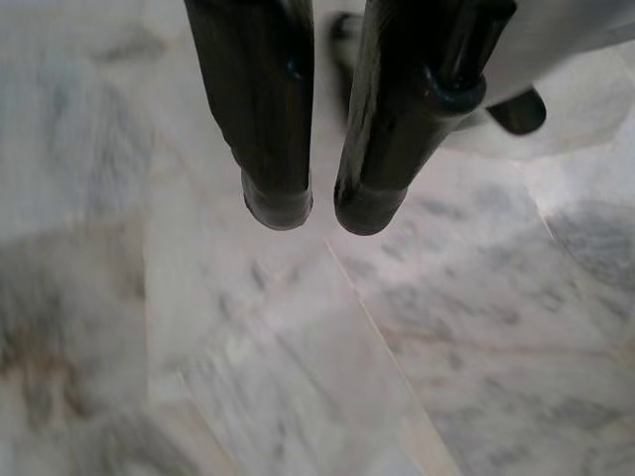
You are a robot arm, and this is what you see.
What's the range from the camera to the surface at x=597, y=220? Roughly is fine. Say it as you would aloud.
Sixty centimetres.

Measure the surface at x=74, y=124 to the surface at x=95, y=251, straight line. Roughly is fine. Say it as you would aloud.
Twenty centimetres.

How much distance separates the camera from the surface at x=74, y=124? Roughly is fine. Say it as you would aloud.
Sixty centimetres.

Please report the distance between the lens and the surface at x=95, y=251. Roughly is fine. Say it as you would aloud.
Sixty-one centimetres.

